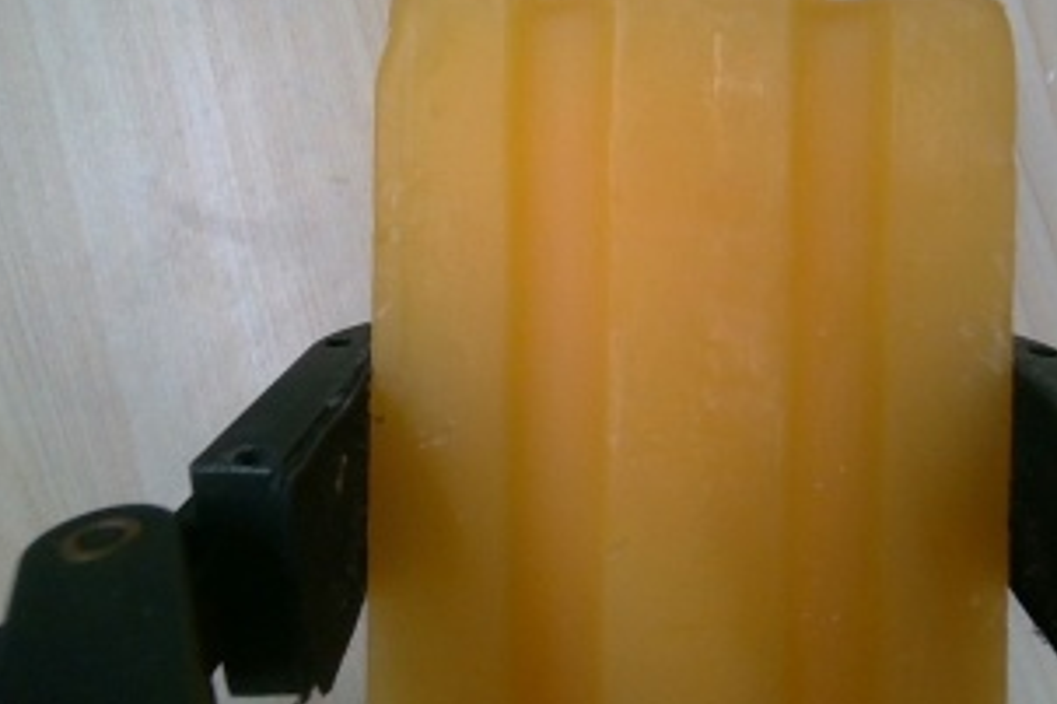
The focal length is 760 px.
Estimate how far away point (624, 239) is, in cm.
7.7
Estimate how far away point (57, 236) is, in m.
0.193
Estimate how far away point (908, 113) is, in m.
0.078
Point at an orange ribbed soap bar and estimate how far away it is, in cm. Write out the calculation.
Location: (694, 362)
Opposite edges: (372, 351), (1009, 360)
Apparent size = √((1009 − 372)² + (360 − 351)²) = 637 px
Actual size ≈ 6.7 cm
Depth = focal length × actual size / apparent size = 760 × 6.7 / 637 = 8.0 cm
